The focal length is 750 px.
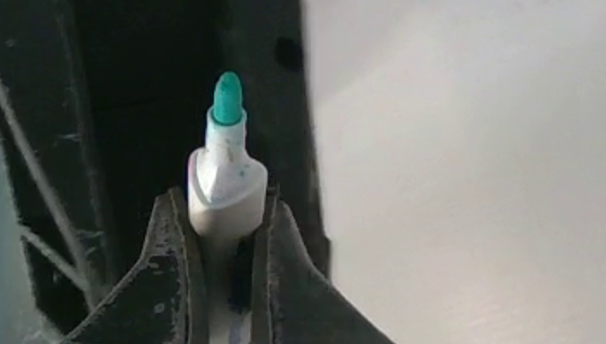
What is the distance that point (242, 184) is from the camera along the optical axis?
0.115 metres

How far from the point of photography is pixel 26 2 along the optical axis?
160 mm

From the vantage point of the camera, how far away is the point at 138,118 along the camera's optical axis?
0.618 ft

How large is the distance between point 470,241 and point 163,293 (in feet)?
1.220

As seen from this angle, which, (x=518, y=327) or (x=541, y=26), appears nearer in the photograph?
(x=518, y=327)

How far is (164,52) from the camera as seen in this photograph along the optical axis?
0.186 meters

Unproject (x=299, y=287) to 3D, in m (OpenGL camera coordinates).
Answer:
(-0.001, -0.015, -0.097)

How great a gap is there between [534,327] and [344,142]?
0.188m

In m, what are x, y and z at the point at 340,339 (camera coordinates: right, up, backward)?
(0.004, -0.018, -0.081)

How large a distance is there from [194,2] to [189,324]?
114 millimetres

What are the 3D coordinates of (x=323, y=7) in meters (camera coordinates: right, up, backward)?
(0.015, 0.130, -0.585)

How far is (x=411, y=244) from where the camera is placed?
0.473m

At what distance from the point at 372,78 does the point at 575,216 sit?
0.180m

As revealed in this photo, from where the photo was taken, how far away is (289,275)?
0.332ft

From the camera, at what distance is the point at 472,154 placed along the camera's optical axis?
0.461 meters

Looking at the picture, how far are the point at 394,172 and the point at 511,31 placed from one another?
0.115 m

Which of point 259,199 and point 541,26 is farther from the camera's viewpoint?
point 541,26

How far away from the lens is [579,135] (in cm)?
41.7

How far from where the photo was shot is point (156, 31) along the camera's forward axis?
18.4 cm

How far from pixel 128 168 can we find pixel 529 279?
0.286 m

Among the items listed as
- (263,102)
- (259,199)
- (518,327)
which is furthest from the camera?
(518,327)

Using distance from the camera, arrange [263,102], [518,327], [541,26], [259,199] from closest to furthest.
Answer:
1. [259,199]
2. [263,102]
3. [518,327]
4. [541,26]

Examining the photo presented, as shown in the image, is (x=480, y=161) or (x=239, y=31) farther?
(x=480, y=161)
